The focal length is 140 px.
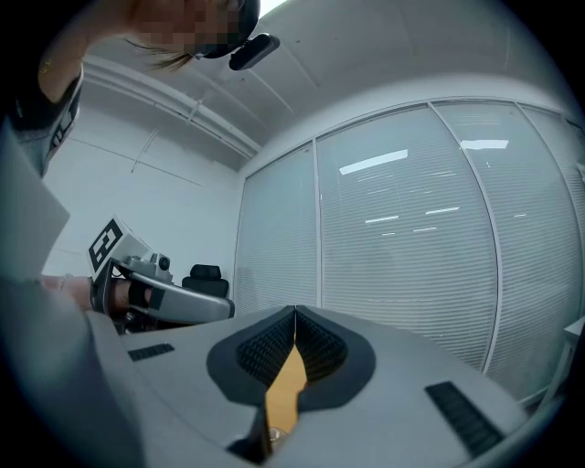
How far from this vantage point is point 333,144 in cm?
104.6

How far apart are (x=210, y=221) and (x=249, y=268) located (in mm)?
824

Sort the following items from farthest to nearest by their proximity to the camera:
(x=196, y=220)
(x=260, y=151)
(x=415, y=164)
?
(x=260, y=151) > (x=196, y=220) > (x=415, y=164)

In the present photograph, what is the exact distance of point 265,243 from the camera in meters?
1.28

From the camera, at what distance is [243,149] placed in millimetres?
1683

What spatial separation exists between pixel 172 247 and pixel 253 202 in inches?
41.20

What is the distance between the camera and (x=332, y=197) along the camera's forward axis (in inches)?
37.94

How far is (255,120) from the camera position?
1876 millimetres

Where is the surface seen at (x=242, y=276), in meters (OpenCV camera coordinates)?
(-0.555, 0.430, 1.395)

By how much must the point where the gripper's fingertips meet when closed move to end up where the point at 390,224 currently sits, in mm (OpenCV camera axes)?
(565, -123, 598)

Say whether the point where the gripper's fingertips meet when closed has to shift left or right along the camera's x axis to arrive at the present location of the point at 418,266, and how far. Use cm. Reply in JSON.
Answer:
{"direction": "right", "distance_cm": 66.0}

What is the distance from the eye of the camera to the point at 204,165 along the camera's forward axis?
62.38 inches

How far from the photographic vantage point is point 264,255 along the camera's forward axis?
125.3 cm

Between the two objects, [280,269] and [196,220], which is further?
[196,220]

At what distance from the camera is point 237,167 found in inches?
78.82

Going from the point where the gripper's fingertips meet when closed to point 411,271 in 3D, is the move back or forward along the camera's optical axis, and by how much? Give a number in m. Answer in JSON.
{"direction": "forward", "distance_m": 0.485}

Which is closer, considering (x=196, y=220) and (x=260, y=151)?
(x=196, y=220)

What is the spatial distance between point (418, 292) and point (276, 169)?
5.197ft

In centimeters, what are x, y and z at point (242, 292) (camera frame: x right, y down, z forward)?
(-54.8, 59.0, 135.3)

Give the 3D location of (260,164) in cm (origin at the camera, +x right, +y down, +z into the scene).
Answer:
(-44.2, -91.9, 162.8)

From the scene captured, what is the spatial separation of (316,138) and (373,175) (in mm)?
704

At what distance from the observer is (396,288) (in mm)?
621

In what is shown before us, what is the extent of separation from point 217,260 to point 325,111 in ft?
7.00

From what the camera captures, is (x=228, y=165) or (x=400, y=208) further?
(x=228, y=165)

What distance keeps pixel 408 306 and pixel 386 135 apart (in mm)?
1148

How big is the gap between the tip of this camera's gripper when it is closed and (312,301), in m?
0.89

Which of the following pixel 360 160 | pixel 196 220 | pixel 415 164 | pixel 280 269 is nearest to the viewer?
pixel 415 164
